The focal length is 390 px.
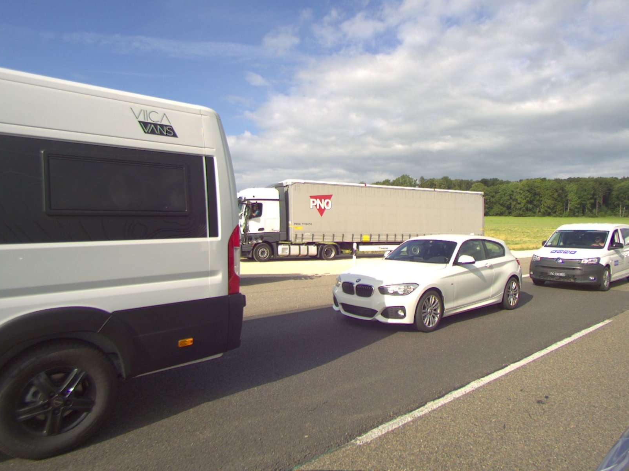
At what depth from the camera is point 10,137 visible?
2.57m

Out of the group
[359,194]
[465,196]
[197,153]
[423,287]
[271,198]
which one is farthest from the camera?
[465,196]

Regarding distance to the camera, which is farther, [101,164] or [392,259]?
[392,259]

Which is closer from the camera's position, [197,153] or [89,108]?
[89,108]

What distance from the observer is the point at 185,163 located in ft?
10.4

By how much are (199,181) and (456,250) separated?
4682mm

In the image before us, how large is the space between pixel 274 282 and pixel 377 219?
12.0 m

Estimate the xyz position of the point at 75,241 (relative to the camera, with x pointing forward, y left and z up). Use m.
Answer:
(2.69, 1.60, -0.04)

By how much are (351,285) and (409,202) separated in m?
17.7

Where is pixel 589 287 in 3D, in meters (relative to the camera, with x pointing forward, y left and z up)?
(10.17, -7.38, -1.34)

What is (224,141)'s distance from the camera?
136 inches

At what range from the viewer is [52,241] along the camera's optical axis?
2619 millimetres

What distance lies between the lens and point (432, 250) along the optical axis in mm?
7886

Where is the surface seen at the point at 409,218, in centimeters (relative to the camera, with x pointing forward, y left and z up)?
(2291, -562, 97)

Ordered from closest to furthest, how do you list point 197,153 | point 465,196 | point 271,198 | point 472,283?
point 197,153, point 472,283, point 271,198, point 465,196

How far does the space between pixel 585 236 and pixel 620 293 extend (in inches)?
128

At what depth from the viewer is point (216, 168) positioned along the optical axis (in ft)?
10.7

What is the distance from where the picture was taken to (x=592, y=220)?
37.7 ft

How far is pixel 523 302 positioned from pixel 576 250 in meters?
3.37

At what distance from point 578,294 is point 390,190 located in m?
14.1

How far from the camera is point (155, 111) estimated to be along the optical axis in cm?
309

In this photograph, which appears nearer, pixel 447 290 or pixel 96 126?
pixel 96 126

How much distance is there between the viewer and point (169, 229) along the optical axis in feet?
10.1
